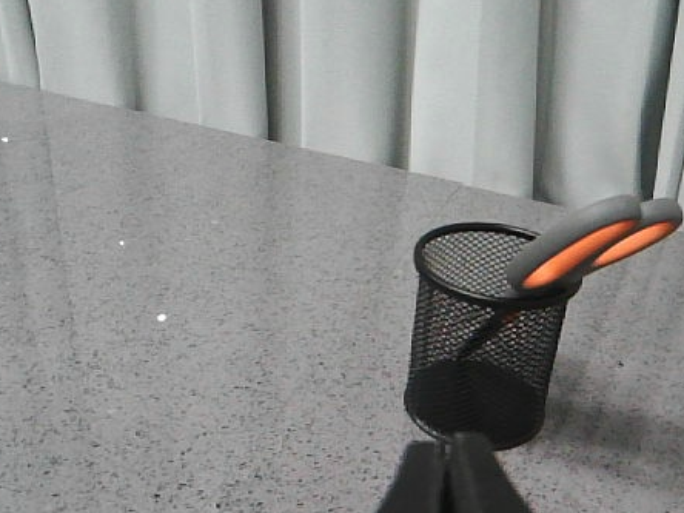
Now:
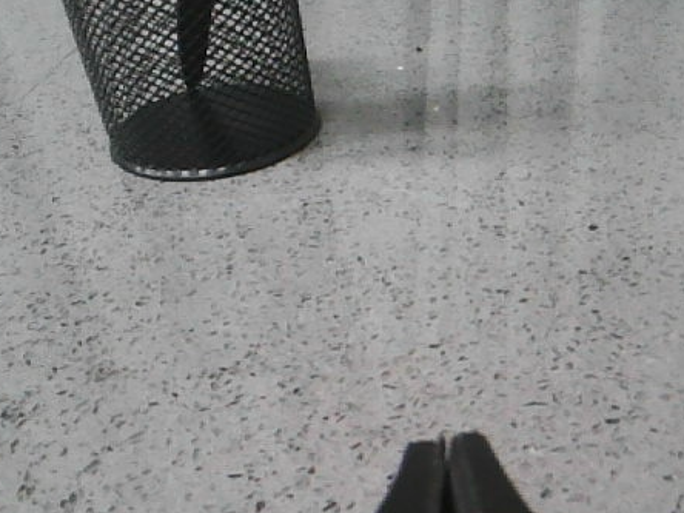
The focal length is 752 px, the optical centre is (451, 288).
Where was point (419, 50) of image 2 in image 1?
[621, 364]
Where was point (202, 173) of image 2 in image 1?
hidden
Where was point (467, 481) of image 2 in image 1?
on the gripper
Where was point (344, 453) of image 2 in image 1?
out of view
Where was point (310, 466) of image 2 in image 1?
out of view
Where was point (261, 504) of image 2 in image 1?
out of view
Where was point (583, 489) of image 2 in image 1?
out of view
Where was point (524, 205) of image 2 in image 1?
out of view
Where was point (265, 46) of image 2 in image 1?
[529, 375]
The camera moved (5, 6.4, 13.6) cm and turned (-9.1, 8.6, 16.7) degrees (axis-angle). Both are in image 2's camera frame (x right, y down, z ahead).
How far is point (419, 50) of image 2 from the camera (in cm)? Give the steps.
Match in image 1: (621, 364)
Lens distortion: small
Corrected for the turn = (621, 364) rotated by (9.1, -8.6, -16.7) degrees = (504, 211)
Parallax in y = 211 - 50 = 161 px
Pixels from centre = 211 - 288 = -77 px
Depth = (focal length * move down - pixels from centre * move ahead) / parallax = (752 * 6.4 - (-77) * 13.6) / 161 = (4812.8 - (-1047.2)) / 161 = 5860 / 161 = 36.4 cm
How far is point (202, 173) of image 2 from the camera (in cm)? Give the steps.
Match in image 1: hidden, so can't triangulate
Depth by eye ~ 27.3 cm
